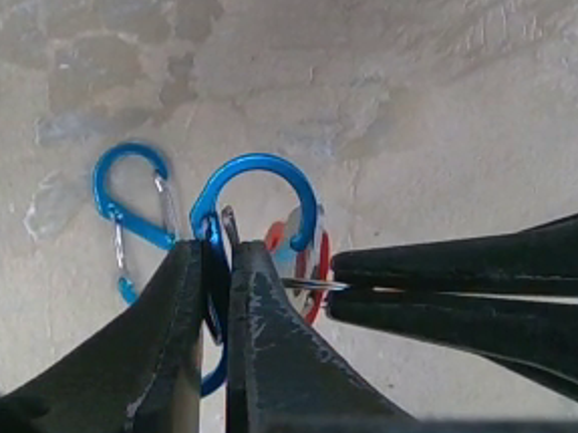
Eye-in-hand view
Camera distance of the red-tagged key at x=307, y=252 in inches? A rough figure will do. Leave out the unit. -> 6
In this image, is the blue S-shaped clip at x=258, y=190 over 8 in away from the camera? -> Yes.
between the spot at pixel x=446, y=204 and the spot at pixel x=538, y=381 which is further from camera -> spot at pixel x=446, y=204
The spot at pixel x=133, y=419 or the spot at pixel x=39, y=272: which one is nearer the camera? -> spot at pixel x=133, y=419
